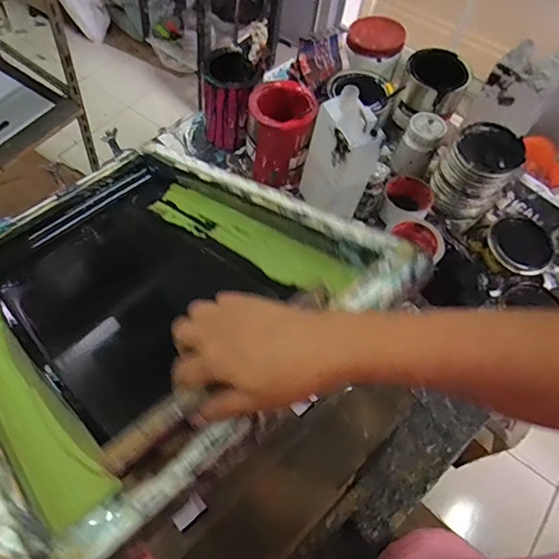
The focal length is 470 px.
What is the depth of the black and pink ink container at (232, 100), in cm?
85.6
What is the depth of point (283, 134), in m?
0.754
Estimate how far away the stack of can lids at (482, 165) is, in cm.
77.3
